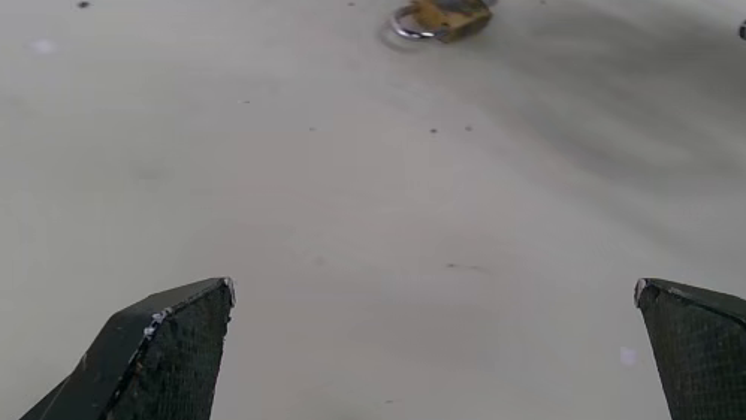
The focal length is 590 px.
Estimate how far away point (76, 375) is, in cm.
6.7
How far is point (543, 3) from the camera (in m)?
0.237
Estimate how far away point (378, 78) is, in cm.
19.9
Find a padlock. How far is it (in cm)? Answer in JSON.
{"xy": [444, 11], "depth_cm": 22.0}
